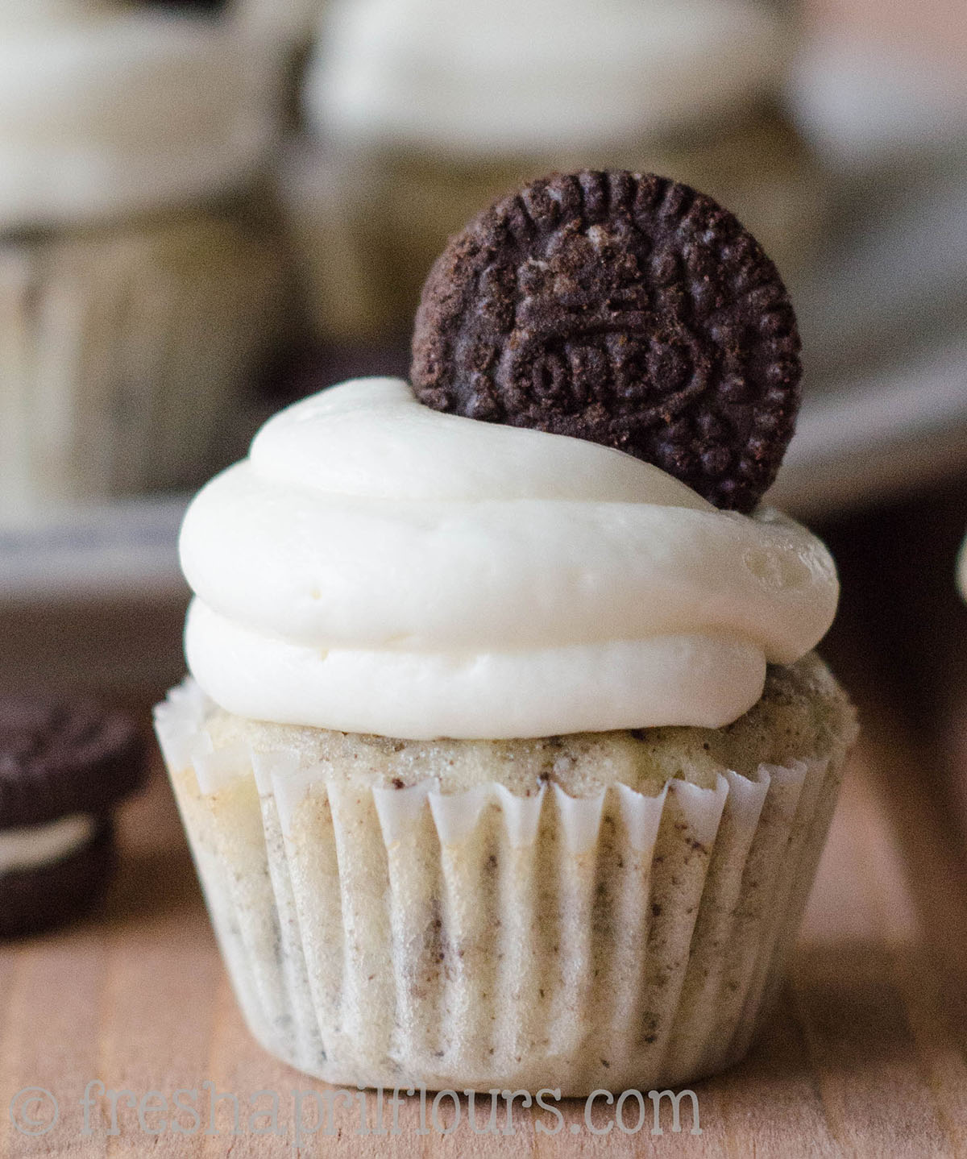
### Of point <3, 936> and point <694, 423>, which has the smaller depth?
point <694, 423>

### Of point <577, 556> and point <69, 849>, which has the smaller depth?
point <577, 556>

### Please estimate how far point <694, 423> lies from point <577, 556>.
0.6 in

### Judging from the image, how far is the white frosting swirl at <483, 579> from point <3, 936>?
2.5 in

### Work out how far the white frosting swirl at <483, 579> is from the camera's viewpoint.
5.8 in

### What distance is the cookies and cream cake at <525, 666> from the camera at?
5.9 in

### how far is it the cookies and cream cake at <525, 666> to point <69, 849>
2.3 in

